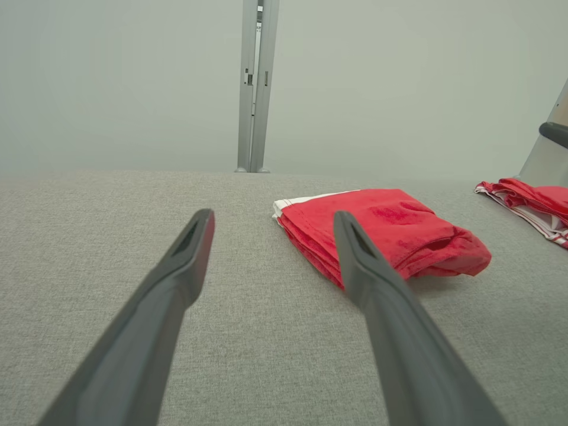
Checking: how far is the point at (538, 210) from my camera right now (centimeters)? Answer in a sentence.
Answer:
The point at (538, 210) sits 44.8cm from the camera.
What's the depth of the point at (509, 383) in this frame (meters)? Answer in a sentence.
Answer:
The z-distance from the camera to the point at (509, 383) is 0.230m.
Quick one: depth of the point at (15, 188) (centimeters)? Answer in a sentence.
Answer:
The distance between the lens and the point at (15, 188) is 37.2cm.
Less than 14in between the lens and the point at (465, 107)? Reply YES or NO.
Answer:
NO.
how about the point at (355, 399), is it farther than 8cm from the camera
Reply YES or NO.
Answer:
YES.
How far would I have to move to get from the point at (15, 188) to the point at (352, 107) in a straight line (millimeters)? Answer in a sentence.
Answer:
Measured point to point, the point at (15, 188) and the point at (352, 107) are 761mm apart.
